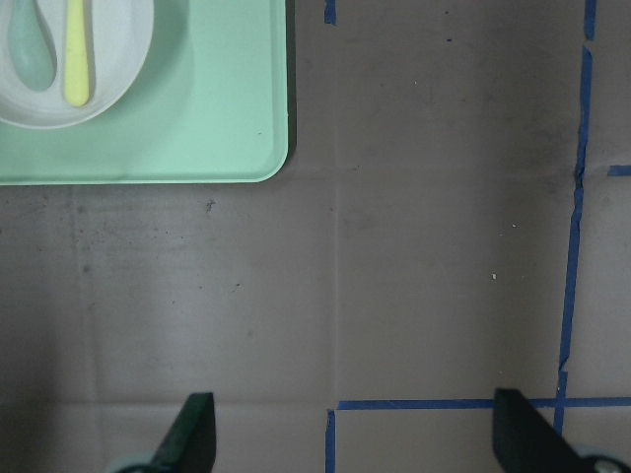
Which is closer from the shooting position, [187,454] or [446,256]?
[187,454]

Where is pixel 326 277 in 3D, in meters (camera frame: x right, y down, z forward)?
(0.010, 0.038, 0.448)

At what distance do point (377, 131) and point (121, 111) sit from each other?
0.236 meters

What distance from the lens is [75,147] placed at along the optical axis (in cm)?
42.4

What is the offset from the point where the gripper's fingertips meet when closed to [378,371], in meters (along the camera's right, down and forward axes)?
(0.050, 0.077, 0.303)

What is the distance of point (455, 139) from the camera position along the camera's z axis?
1.400 ft

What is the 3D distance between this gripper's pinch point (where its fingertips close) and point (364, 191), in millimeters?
294

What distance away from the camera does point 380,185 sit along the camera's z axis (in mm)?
434

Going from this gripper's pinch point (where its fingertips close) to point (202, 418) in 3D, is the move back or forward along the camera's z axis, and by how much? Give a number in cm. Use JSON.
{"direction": "back", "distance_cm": 2.9}

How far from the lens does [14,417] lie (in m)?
0.469

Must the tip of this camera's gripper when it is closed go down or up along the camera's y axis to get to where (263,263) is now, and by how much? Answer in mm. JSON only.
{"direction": "up", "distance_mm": 33}

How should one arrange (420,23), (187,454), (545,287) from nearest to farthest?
1. (187,454)
2. (420,23)
3. (545,287)

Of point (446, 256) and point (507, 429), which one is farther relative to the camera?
point (446, 256)

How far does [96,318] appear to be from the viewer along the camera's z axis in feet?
1.485

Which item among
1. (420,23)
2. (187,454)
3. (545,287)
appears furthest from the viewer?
(545,287)

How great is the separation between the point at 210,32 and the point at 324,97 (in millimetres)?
117

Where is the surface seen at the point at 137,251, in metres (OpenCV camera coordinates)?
(-0.173, 0.013, 0.442)

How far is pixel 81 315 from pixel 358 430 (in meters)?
0.303

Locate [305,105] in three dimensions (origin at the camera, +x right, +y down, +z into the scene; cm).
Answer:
(-1.1, -12.2, 42.1)

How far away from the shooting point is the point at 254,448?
47.7 cm

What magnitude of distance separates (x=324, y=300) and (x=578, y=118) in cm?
29.3

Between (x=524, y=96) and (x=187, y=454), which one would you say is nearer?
(x=187, y=454)

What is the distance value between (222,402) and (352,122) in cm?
30.8

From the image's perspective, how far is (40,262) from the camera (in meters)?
0.443

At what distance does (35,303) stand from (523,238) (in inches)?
18.90

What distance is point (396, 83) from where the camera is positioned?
0.418 m

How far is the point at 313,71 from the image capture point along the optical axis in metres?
0.416
